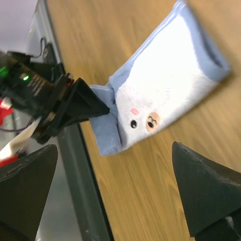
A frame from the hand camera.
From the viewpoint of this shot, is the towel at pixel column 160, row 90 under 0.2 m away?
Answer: No
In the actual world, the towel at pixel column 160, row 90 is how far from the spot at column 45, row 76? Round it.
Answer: 0.38 m
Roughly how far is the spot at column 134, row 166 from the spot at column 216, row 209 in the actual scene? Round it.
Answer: 0.25 m
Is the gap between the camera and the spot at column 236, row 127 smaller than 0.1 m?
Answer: No
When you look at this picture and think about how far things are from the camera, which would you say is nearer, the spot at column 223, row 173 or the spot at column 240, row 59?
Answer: The spot at column 223, row 173
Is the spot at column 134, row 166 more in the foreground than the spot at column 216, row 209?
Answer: No
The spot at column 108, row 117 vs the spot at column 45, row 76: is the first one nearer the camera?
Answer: Yes
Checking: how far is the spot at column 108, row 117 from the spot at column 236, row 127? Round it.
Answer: 0.20 m
